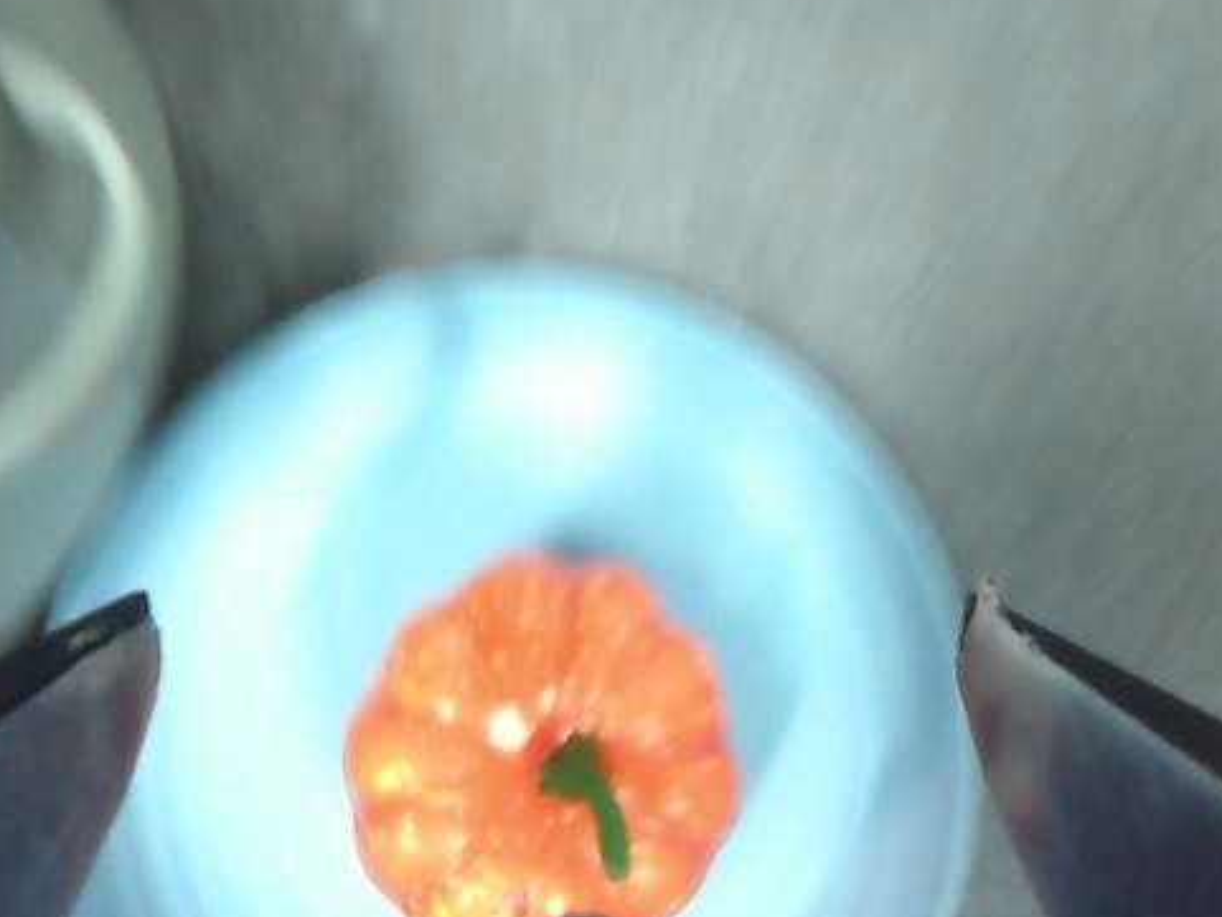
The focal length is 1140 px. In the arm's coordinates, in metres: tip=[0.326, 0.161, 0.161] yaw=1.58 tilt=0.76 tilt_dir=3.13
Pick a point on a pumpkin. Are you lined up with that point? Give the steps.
Pumpkin: at (544, 773)
Spot straight below the gripper: (545, 714)
Gap right in the image ≈ 0.001 m
Gap up in the image ≈ -0.011 m
Image right, in the arm's axes = (cos(yaw), sin(yaw)) = (cos(1.58), sin(1.58)) = (-0.009, 1.000)
Image up, in the arm's axes = (-sin(yaw), cos(yaw)) = (-1.000, -0.009)
Move = gap right · image right + gap up · image up = 0.001 · (-0.009, 1.000) + (-0.011) · (-1.000, -0.009) = (0.011, 0.001) m
New position = tip + move = (0.326, 0.161) + (0.011, 0.001) = (0.337, 0.162) m
Distance to move = √(0.011² + 0.001²) = 0.011 m
Lined up (within 0.02 m)? 0.011 < 0.02, so yes
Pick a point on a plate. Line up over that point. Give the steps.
Plate: at (496, 420)
Spot straight below the gripper: (545, 714)
Gap right in the image ≈ -0.012 m
Gap up in the image ≈ 0.077 m
Image right, in the arm's axes = (cos(yaw), sin(yaw)) = (cos(1.58), sin(1.58)) = (-0.009, 1.000)
Image up, in the arm's axes = (-sin(yaw), cos(yaw)) = (-1.000, -0.009)
Move = gap right · image right + gap up · image up = -0.012 · (-0.009, 1.000) + 0.077 · (-1.000, -0.009) = (-0.077, -0.013) m
New position = tip + move = (0.326, 0.161) + (-0.077, -0.013) = (0.249, 0.148) m
Distance to move = √((-0.077)² + (-0.013)²) = 0.078 m
Already lined up (within 0.02 m)? 0.078 ≥ 0.02, so no
